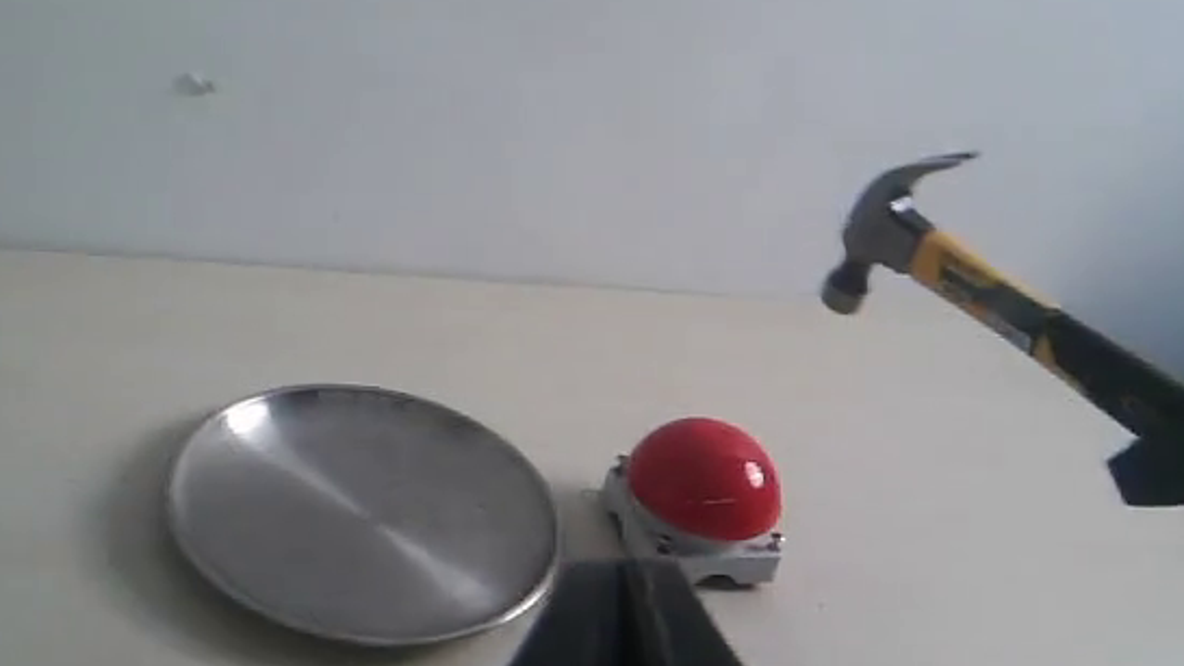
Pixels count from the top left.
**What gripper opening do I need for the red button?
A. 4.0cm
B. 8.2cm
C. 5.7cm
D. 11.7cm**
B.

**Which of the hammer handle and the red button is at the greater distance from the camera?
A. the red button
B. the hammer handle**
A.

